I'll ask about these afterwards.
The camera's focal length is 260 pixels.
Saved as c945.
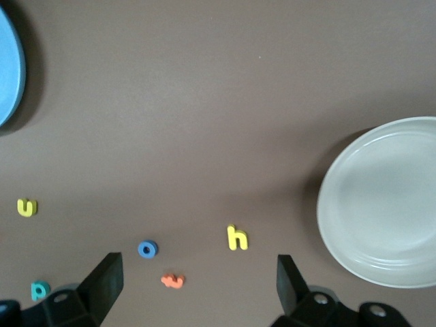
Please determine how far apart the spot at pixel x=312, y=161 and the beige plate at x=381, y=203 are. Looks like 9.5 cm.
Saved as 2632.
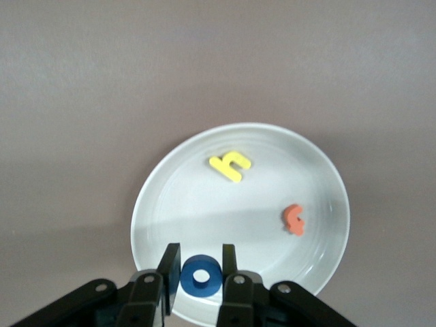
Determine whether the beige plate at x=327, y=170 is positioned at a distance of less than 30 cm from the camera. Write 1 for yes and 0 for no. 1
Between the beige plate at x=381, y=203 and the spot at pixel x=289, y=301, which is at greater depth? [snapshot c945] The beige plate at x=381, y=203 is the more distant one.
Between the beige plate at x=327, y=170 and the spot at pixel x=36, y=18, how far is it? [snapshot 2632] Close to 27.1 cm.
